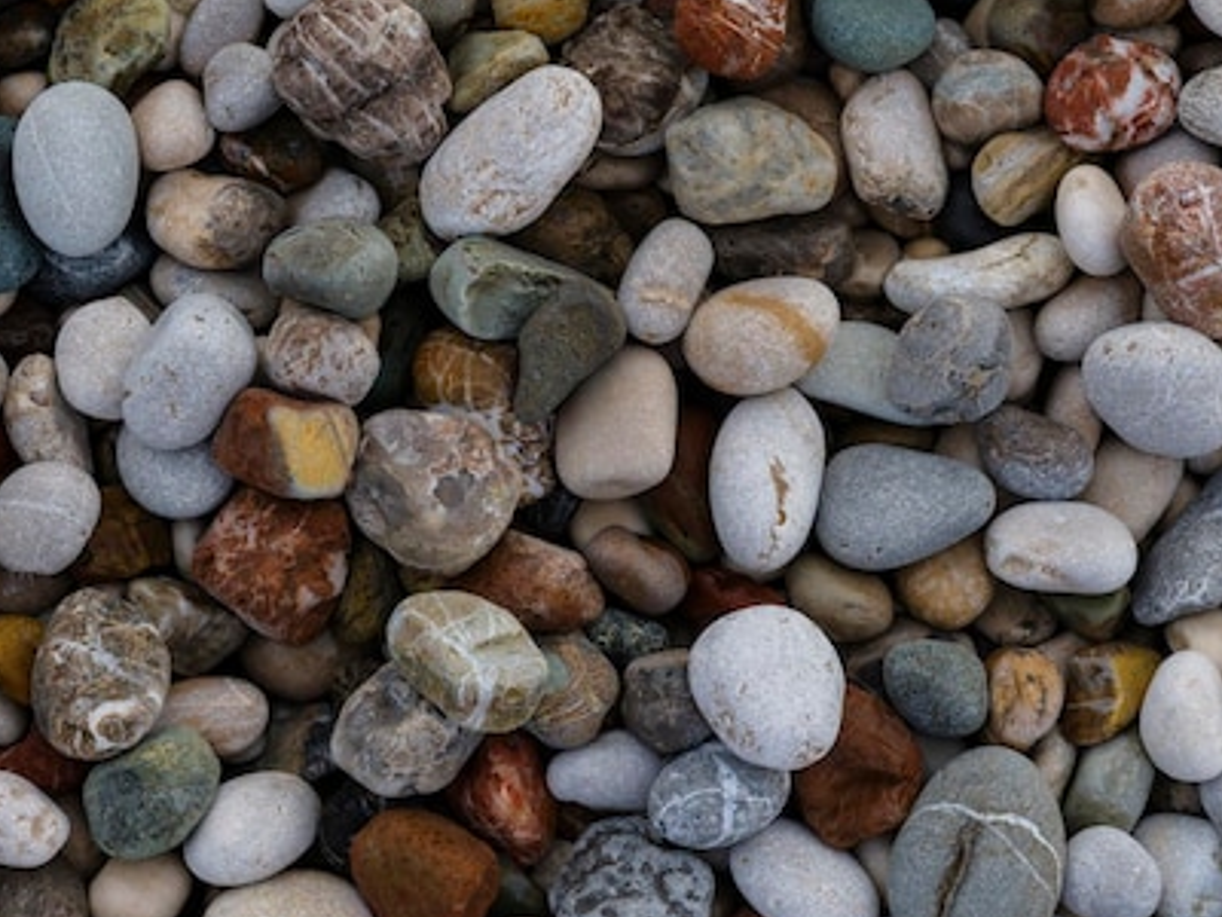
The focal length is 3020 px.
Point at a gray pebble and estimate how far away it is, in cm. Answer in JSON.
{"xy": [896, 505], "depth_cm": 61.8}
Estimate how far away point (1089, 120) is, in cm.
62.9
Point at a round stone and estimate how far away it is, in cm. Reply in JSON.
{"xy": [768, 686], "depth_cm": 59.3}
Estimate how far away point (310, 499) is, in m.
0.610
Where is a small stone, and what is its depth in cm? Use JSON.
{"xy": [99, 677], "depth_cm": 59.5}
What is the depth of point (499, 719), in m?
0.590
